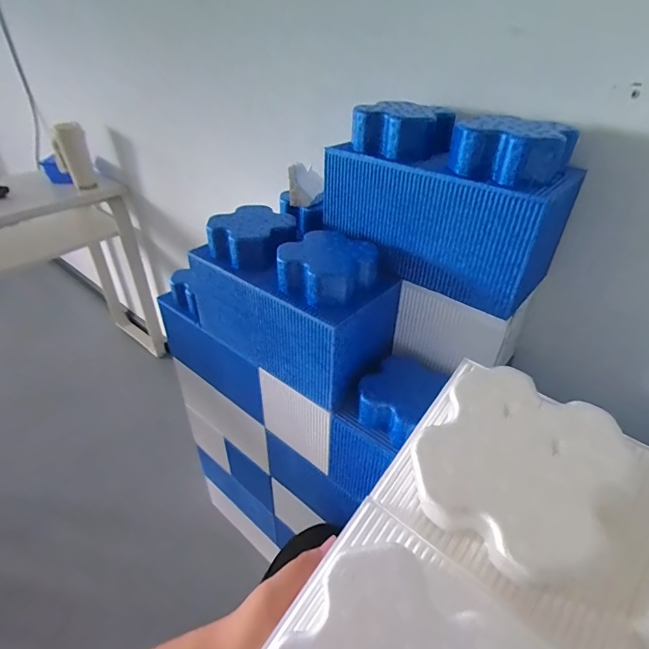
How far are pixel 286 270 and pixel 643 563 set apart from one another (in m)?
0.427

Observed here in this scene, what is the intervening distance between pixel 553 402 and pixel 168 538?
1.404 m

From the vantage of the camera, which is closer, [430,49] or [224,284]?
[224,284]

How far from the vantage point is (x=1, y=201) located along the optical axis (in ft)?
4.028

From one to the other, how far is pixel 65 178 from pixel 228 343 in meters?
1.108

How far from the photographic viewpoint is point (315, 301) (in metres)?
0.515

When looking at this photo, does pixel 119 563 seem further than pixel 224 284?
Yes

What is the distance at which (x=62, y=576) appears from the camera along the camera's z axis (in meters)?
1.230

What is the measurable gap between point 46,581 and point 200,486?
0.490 meters

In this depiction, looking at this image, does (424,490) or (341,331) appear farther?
(341,331)

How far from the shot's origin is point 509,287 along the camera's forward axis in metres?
0.476

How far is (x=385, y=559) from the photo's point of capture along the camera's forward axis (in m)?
0.228

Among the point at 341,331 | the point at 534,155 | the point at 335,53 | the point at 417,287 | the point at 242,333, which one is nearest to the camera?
the point at 534,155

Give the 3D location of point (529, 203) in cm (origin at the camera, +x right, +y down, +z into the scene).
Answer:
(21.7, -12.8, 42.7)

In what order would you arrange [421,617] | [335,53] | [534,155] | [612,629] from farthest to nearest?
[335,53] → [534,155] → [612,629] → [421,617]

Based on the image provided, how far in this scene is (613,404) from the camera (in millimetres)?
616

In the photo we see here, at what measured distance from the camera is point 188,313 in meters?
0.766

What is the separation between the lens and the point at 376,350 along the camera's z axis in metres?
0.605

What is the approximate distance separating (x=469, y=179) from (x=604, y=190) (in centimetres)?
25.0

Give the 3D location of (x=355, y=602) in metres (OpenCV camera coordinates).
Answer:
(0.017, 0.151, 0.219)

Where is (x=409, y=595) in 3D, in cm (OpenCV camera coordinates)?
(4.6, 14.6, 21.7)

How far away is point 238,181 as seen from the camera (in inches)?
61.18

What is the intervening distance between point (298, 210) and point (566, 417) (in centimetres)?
52.7
